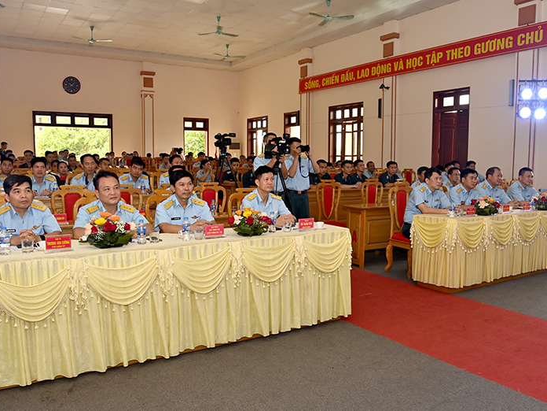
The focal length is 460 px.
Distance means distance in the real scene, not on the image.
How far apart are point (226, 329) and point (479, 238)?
2.46m

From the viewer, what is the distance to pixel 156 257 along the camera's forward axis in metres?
2.54

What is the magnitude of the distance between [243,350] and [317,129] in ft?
32.5

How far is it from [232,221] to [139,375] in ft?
3.98

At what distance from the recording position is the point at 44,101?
12.7 metres

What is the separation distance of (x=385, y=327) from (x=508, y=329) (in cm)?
84

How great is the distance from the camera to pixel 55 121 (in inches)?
510

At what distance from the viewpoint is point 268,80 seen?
45.6 ft

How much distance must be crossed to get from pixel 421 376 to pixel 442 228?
5.91 ft

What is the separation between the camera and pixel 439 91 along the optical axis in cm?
884

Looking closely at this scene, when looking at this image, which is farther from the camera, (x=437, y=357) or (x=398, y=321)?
(x=398, y=321)

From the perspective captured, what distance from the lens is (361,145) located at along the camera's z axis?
1078cm

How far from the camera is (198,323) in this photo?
273 cm

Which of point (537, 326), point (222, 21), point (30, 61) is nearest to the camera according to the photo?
point (537, 326)

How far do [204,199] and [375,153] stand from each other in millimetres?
6224

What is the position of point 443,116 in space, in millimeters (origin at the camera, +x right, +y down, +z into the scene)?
(3271, -1716, 8861)

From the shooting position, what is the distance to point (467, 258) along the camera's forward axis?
400cm

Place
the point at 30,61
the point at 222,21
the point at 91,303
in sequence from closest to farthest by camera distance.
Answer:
the point at 91,303 < the point at 222,21 < the point at 30,61

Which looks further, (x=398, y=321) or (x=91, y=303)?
(x=398, y=321)

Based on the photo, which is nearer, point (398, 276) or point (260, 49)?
point (398, 276)

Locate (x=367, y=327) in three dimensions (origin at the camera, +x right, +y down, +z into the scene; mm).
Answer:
(653, 844, 3203)

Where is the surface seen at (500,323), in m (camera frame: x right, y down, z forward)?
(1.62, 0.84, 3.30)

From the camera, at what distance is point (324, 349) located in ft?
9.19
